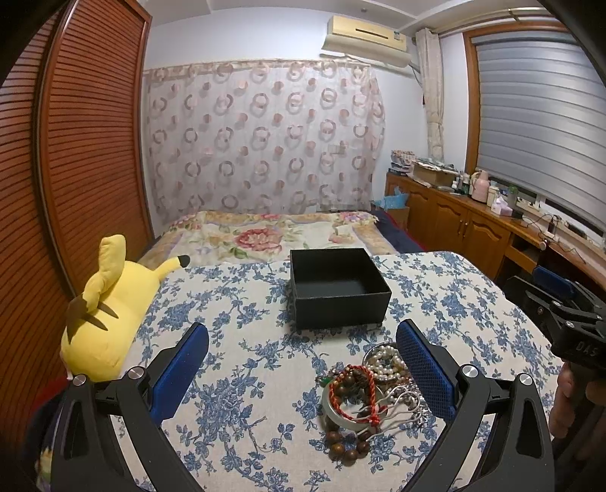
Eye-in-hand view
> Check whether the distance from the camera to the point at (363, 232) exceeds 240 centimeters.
no
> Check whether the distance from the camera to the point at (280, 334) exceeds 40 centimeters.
no
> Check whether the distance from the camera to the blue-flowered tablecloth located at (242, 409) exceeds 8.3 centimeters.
yes
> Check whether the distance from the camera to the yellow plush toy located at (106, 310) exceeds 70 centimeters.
no
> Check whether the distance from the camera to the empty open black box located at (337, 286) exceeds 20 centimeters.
yes
